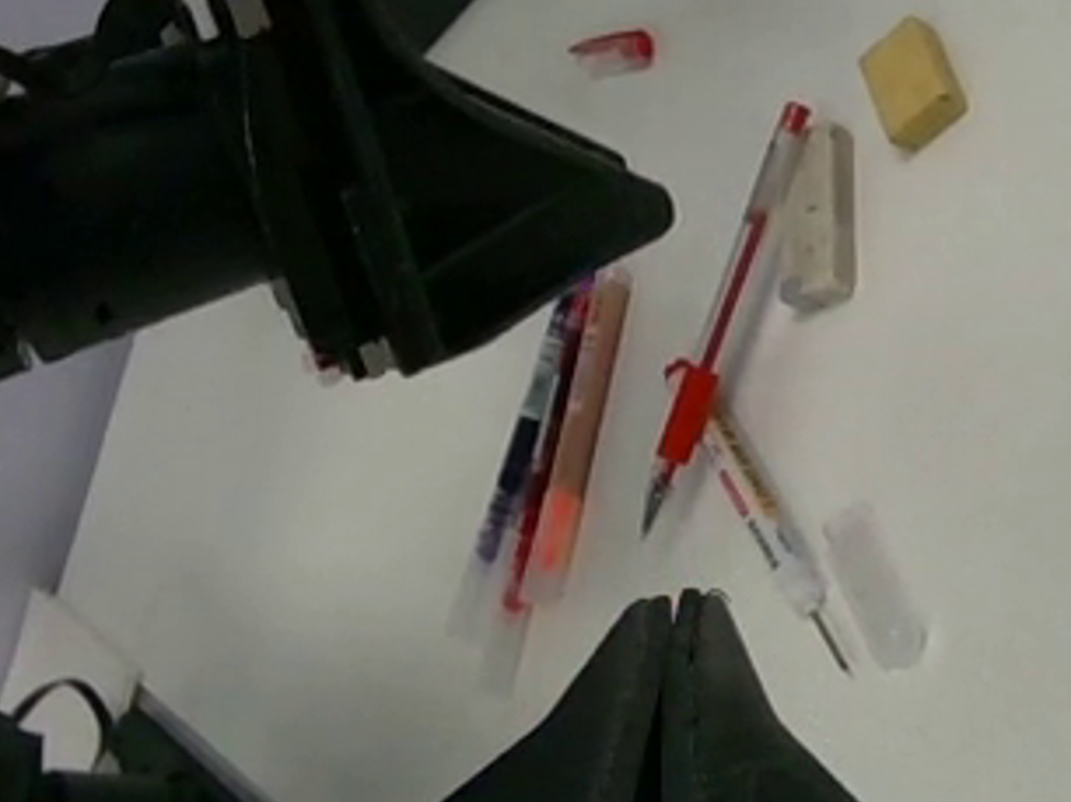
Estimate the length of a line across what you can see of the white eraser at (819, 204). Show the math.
Real size ≈ 5.7 cm
Edges: (819, 124), (819, 309)
Size in the image = 309 - 124 = 185 px
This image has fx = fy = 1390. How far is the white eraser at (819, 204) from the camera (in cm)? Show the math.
Depth = focal length × real size / size in the image = 1390 × 5.7 / 185 = 42.8 cm
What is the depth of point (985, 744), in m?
0.332
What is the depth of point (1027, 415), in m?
0.346
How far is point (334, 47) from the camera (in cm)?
27.5
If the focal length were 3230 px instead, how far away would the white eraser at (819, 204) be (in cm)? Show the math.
Depth = focal length × real size / size in the image = 3230 × 5.7 / 185 = 99.5 cm
